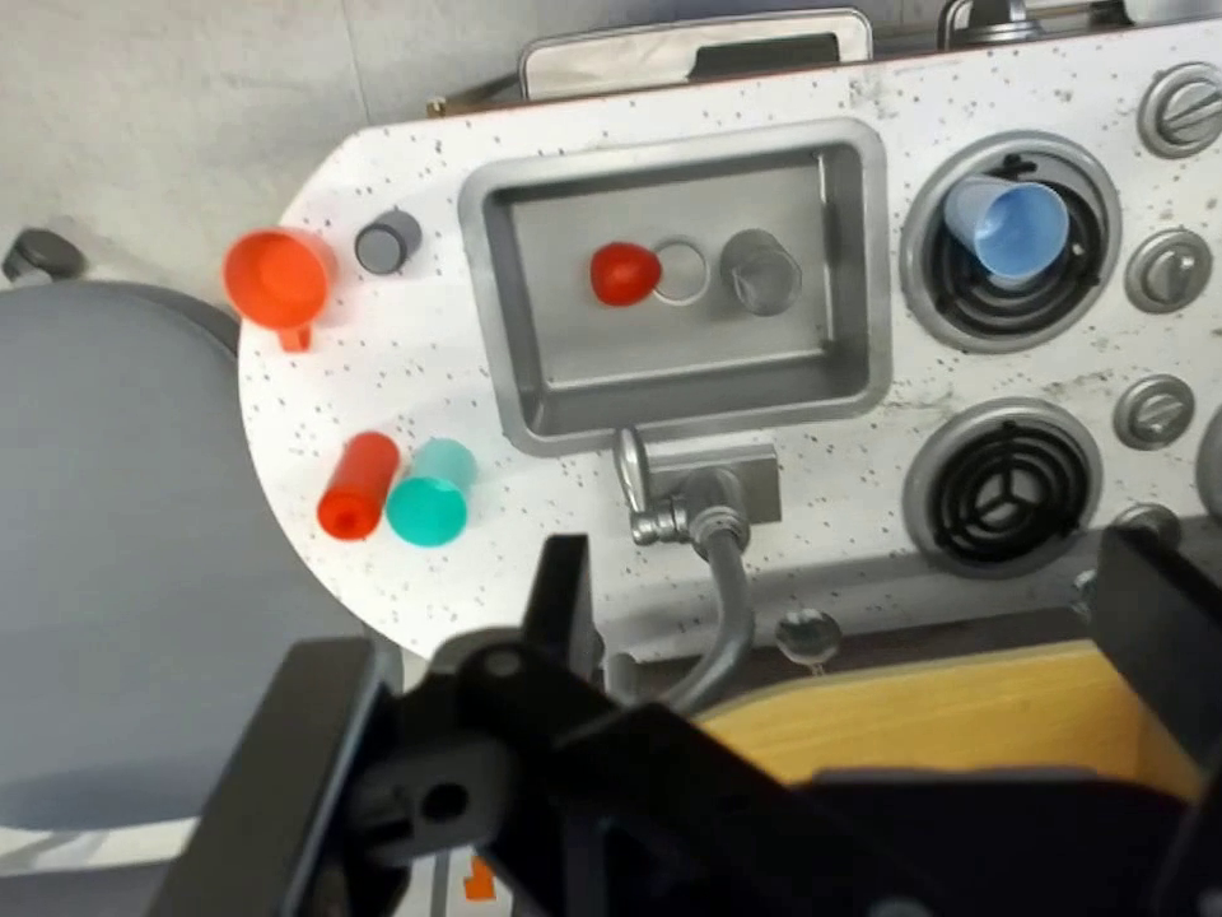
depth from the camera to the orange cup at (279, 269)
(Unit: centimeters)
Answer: The range from the camera to the orange cup at (279, 269) is 53 cm.
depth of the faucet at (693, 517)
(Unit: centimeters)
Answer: The range from the camera to the faucet at (693, 517) is 55 cm.
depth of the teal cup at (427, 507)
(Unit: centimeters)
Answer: The range from the camera to the teal cup at (427, 507) is 53 cm.
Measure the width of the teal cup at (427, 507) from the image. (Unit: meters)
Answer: The estimated width of the teal cup at (427, 507) is 0.04 m.
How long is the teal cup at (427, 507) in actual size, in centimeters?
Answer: The real-world length of the teal cup at (427, 507) comes to approximately 7 cm.
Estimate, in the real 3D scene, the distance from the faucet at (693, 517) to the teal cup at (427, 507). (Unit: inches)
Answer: The distance from the faucet at (693, 517) to the teal cup at (427, 507) is 6 in.
